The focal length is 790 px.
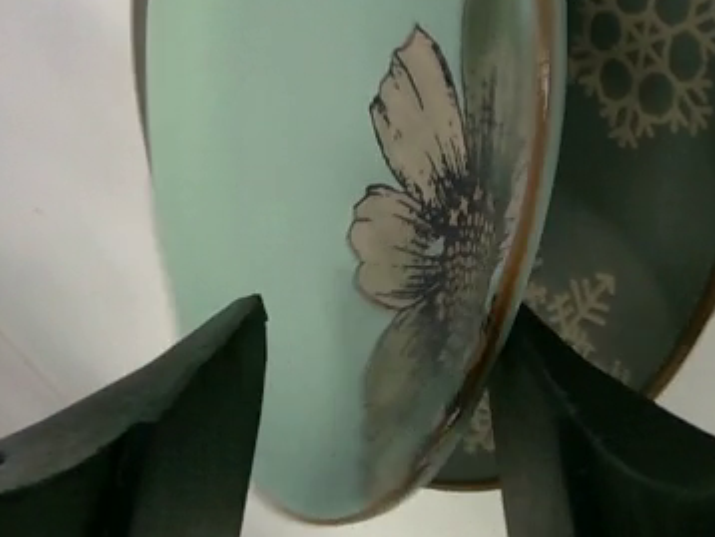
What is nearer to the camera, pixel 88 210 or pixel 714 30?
pixel 714 30

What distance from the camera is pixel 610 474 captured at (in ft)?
0.22

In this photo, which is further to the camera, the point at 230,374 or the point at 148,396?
the point at 230,374

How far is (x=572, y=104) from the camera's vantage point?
6.25 inches

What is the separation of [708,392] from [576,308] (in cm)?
7.1

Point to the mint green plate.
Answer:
(320,82)

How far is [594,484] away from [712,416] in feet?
0.55

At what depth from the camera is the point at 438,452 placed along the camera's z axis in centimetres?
14.9

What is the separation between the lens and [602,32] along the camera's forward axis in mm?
149

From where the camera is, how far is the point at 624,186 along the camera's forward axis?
0.15 meters

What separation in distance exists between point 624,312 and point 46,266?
429mm

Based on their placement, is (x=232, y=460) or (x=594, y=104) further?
(x=594, y=104)

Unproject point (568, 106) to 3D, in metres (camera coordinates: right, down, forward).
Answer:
(0.044, -0.034, 0.160)

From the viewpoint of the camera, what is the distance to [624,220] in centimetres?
15.3

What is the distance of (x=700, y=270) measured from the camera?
0.465 feet

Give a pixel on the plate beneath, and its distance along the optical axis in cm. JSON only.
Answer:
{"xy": [650, 62], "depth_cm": 14.1}

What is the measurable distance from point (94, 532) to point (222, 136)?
0.18 m

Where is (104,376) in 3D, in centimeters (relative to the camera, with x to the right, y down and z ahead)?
(-15.0, 6.4, 48.6)

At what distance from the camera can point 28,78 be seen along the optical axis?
1.498 feet
